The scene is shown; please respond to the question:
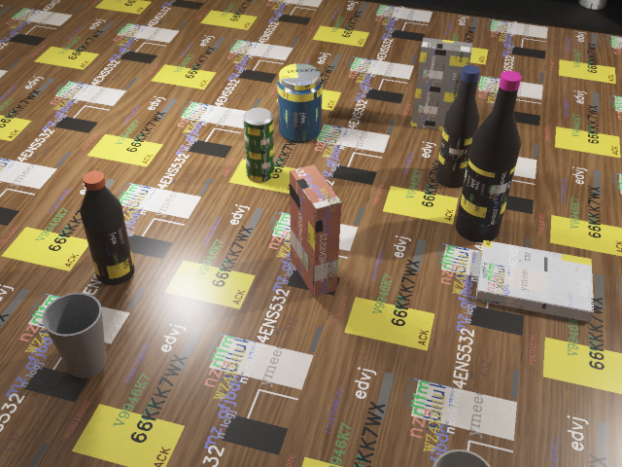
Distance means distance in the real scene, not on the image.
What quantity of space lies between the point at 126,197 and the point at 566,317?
2.559 feet

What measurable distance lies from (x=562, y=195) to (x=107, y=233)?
815mm

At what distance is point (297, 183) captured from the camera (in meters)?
1.075

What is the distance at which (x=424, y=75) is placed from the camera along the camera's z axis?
56.29 inches

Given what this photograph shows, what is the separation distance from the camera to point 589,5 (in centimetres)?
188.7

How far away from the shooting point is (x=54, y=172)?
4.531ft

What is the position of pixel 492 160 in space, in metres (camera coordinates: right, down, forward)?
(0.282, -0.114, 1.138)

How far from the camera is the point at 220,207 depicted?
131.2 cm

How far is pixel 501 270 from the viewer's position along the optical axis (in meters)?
1.172

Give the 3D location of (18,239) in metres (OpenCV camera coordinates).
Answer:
(-0.496, 0.011, 1.243)

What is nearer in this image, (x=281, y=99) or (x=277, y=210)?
(x=277, y=210)

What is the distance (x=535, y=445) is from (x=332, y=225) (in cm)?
40.5

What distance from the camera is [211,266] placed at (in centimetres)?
120.3

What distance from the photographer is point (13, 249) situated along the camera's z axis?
48.22 inches

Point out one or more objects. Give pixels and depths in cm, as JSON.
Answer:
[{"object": "box", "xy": [438, 80], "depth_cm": 143.0}, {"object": "can", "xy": [259, 144], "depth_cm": 130.6}]

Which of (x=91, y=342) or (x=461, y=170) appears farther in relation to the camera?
(x=461, y=170)

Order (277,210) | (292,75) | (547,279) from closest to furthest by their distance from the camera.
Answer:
(547,279) < (277,210) < (292,75)

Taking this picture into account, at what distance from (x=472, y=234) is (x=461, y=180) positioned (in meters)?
0.148
